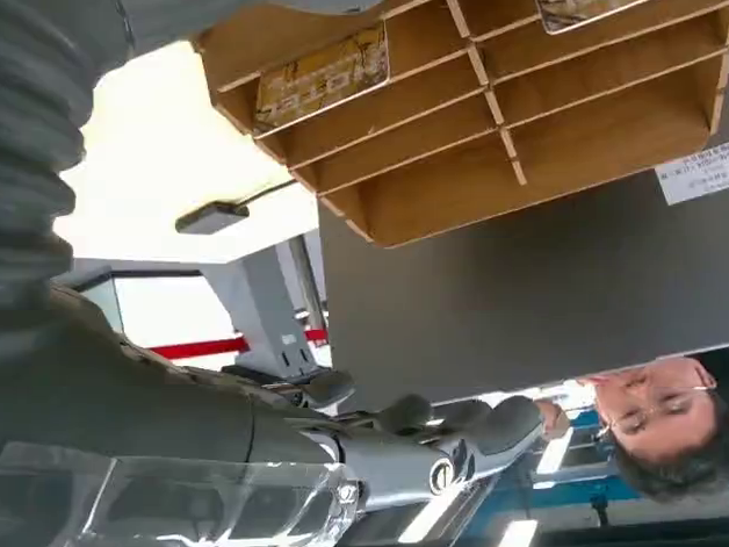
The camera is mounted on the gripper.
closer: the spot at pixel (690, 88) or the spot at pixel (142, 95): The spot at pixel (690, 88)
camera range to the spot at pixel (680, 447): 70.6 centimeters
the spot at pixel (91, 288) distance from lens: 355.4 centimeters
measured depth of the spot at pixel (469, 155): 29.1 centimeters
